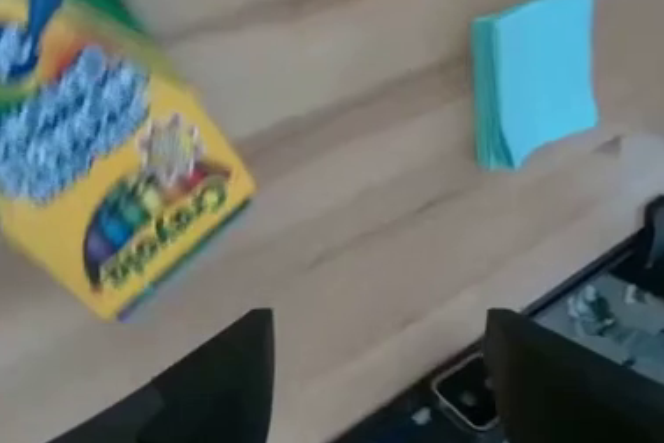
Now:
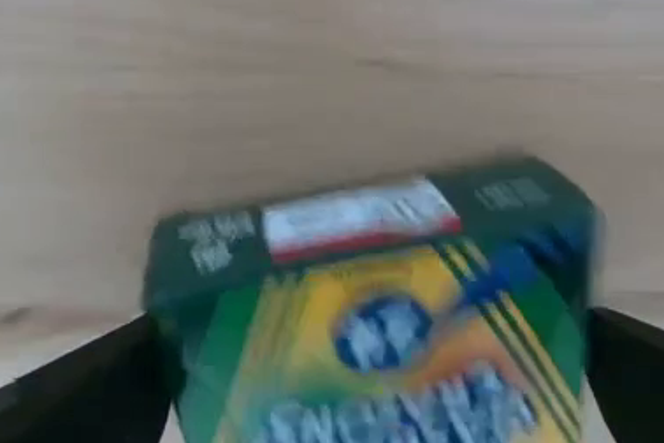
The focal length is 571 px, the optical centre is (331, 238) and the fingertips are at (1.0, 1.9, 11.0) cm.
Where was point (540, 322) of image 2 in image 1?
[105, 5]
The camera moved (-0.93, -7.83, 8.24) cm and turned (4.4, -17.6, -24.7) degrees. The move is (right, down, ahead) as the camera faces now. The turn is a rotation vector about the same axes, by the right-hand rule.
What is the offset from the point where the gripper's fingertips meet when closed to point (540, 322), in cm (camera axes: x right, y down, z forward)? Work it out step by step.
Match in image 1: (105, 5)
Lens distortion: small
With the camera's turn undone = (105, 5) rotated by (-4.4, 17.6, 24.7) degrees = (388, 31)
Parallax in y = 31 - 322 = -291 px
Pixels from centre = 31 - 238 = -207 px
Depth = (focal length * move down - pixels from centre * move ahead) / parallax = (571 * (-7.83) - (-207) * 8.24) / (-291) = (-4470.93 - (-1705.68)) / (-291) = -2765.25 / (-291) = 9.5 cm
Right of the camera = (x - centre x) * depth / focal length = (540 - 331) * 9.5 / 571 = 3.5 cm
Down from the camera = (y - centre y) * depth / focal length = (322 - 238) * 9.5 / 571 = 1.4 cm
From the fingertips = (right, down, depth) - fingertips = (3.5, 1.4, 9.5) - (1.0, 1.9, 11.0) = (2.5, -0.5, -1.5) cm
Between the fingers? maybe
